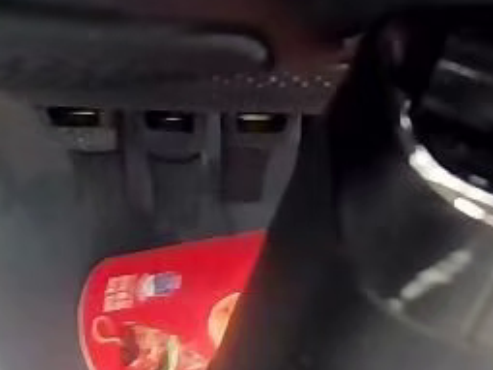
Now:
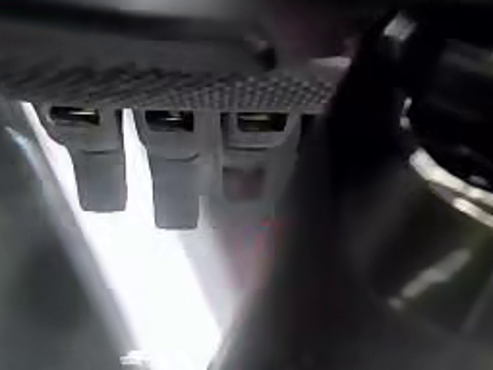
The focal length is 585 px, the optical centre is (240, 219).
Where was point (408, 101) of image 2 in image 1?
on the gripper
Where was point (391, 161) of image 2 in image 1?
on the gripper
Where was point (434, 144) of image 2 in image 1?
on the gripper
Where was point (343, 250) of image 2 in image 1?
on the gripper
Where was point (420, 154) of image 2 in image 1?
on the gripper
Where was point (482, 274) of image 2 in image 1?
on the gripper
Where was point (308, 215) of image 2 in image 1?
on the gripper
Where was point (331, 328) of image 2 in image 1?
on the gripper
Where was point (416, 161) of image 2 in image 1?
on the gripper
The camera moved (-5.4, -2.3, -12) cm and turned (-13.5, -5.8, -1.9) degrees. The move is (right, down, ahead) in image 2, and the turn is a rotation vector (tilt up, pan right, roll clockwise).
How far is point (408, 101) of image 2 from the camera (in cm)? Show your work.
In image 1: it moves with the camera, so can't triangulate
Estimated depth ≈ 6.1 cm
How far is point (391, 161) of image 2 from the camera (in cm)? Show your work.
In image 1: it moves with the camera, so can't triangulate
Estimated depth ≈ 5.7 cm
